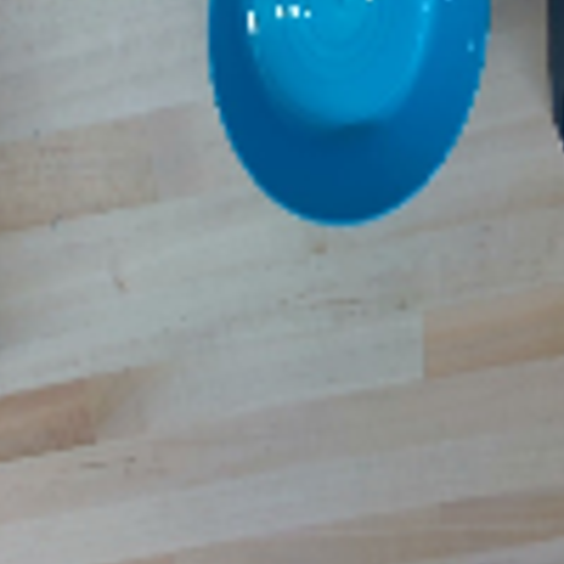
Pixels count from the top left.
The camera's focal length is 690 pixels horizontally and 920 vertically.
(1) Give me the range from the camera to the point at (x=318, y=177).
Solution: The depth is 12.0 inches.
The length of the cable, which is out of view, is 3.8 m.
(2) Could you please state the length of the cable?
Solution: The length of the cable is 3.8 m.
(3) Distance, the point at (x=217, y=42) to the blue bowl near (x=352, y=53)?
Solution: Just about 2.5 inches.
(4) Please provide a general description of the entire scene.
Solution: A glossy blue dish, cut off by the top edge of the frame, rests on a pale wooden surface. A small part of a dark object is visible at the upper right edge. The remainder of the surface is largely empty.
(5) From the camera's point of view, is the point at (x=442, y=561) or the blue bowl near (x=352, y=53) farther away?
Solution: The point at (x=442, y=561) is more distant.
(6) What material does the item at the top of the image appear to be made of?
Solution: It appears to be made of a smooth, glossy material such as plastic or glazed ceramic.
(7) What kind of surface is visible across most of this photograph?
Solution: The surface is light-coloured and wooden, with visible grain and joined strips.
